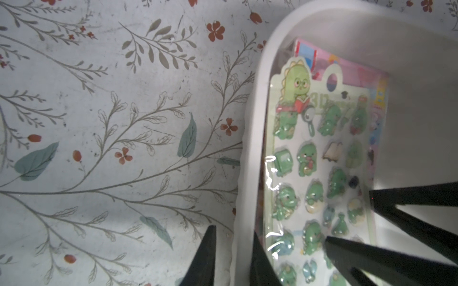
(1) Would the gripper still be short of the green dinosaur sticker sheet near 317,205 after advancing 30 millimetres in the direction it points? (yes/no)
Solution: no
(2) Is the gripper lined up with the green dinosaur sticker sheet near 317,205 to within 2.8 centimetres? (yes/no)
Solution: no
